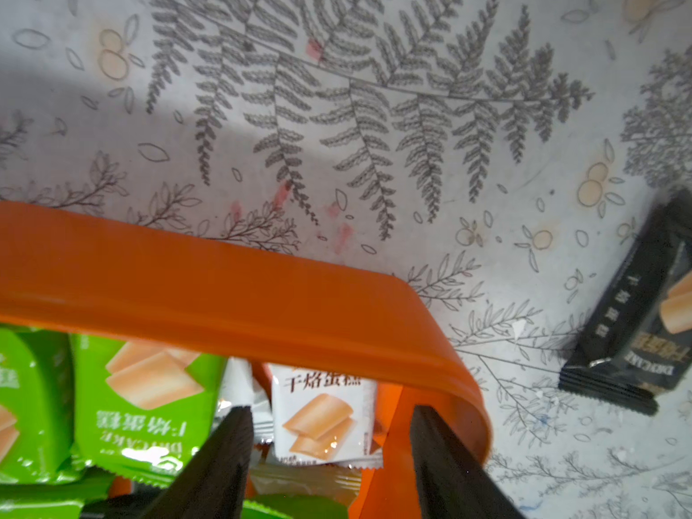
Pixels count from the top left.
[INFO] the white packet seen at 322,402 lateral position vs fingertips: 0.4 centimetres left.
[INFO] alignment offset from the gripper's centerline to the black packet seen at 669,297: 13.6 centimetres right / 1.8 centimetres up.
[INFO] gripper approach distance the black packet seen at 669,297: 3.9 centimetres.
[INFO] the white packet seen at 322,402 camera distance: 12.4 centimetres.
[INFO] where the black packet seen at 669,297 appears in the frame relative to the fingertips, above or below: Above.
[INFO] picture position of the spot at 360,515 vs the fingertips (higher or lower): Lower.
